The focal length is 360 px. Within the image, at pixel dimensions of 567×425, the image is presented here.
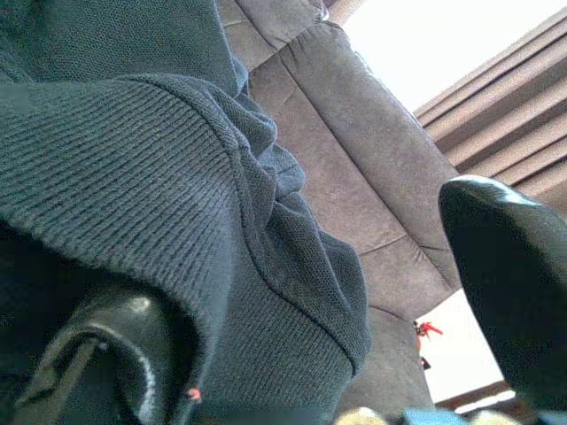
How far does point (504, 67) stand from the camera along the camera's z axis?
1.014 m

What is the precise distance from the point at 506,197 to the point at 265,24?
3.156 feet

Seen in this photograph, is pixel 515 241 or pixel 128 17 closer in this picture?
pixel 515 241

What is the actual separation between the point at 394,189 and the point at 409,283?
27.9 cm

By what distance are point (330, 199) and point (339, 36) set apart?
0.446 meters

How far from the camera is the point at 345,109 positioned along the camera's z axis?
3.150 feet

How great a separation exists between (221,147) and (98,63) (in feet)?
0.211

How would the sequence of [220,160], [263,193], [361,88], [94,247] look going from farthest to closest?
[361,88] > [263,193] > [220,160] > [94,247]

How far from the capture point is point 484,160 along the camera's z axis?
108.9 cm

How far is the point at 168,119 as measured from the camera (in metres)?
0.068

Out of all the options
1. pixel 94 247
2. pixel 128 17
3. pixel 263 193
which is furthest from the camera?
pixel 128 17

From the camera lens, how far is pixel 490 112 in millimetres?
1056

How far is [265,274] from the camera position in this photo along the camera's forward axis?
3.54 inches

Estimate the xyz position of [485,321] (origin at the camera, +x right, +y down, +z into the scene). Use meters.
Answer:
(0.046, 0.026, 0.081)

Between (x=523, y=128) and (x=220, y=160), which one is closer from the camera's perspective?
(x=220, y=160)

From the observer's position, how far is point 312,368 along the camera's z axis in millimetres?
88

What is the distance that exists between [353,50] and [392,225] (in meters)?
0.500

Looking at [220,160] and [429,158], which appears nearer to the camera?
[220,160]

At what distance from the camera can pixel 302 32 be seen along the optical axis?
0.946m

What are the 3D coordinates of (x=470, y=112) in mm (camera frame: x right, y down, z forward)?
(550, -282, 1056)

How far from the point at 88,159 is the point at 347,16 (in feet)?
4.013

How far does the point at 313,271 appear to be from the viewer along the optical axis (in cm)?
9.8

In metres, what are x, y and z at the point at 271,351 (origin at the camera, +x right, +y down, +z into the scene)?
(-0.003, 0.034, 0.086)
